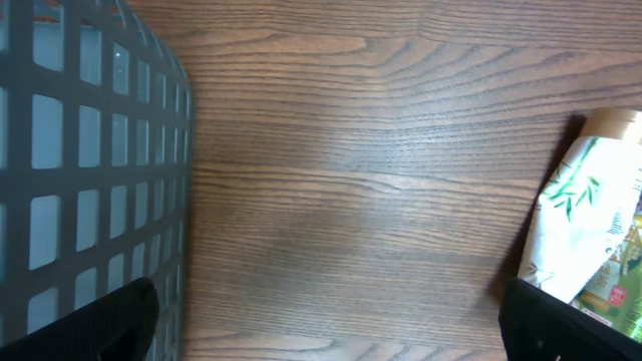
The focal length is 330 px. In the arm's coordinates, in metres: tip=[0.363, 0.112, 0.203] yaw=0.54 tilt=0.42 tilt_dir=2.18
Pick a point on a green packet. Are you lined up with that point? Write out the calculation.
Green packet: at (609, 297)
Where the gripper would land: (328, 210)
Error right in the picture ≈ 0.232 m
Error up in the picture ≈ -0.064 m
Picture right, in the arm's axes = (cos(yaw), sin(yaw)) = (cos(0.54), sin(0.54)) = (0.858, 0.514)
Picture up, in the arm's axes = (-sin(yaw), cos(yaw)) = (-0.514, 0.858)
Move = error right * picture right + error up * picture up = 0.232 * (0.858, 0.514) + (-0.064) * (-0.514, 0.858) = (0.232, 0.064) m
New position = tip + move = (0.363, 0.112) + (0.232, 0.064) = (0.595, 0.176) m
Length of the move = sqrt(0.232^2 + 0.064^2) = 0.241 m
Lined up (within 0.02 m)? 0.241 >= 0.02, so no
